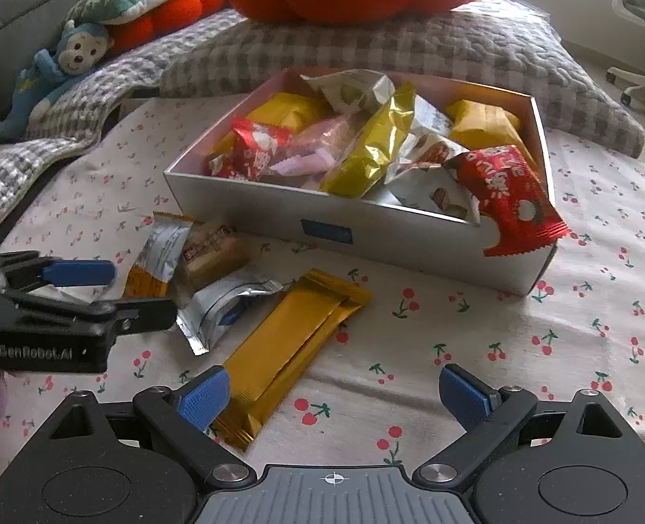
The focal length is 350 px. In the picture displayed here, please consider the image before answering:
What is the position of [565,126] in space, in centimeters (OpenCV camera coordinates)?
(25.5, -15.0, 29.1)

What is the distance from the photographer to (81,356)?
11.2 cm

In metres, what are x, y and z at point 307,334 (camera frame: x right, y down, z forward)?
(-0.008, 0.036, 0.173)

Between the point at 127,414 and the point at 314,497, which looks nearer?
the point at 314,497

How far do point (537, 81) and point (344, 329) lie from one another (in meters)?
0.328

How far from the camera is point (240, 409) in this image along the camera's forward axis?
151mm

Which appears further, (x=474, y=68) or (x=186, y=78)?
(x=186, y=78)

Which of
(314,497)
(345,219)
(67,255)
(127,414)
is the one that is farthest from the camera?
(67,255)

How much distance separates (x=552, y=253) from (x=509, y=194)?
38 mm

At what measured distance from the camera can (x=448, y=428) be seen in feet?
0.473

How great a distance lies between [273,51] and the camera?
0.375 m

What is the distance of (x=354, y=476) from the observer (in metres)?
0.055

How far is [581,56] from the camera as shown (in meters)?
1.387

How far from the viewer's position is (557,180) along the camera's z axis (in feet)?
0.808

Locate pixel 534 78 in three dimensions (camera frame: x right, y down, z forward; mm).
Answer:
(219, -197, 287)

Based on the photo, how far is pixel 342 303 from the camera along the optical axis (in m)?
0.186

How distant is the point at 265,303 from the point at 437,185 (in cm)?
12.0

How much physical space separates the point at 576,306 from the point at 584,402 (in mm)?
133

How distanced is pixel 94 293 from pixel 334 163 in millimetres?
204

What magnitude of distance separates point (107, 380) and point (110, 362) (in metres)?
0.013

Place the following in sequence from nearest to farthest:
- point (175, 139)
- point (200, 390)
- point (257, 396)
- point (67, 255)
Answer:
point (200, 390), point (257, 396), point (67, 255), point (175, 139)

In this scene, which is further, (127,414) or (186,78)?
(186,78)

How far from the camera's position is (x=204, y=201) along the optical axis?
234 millimetres
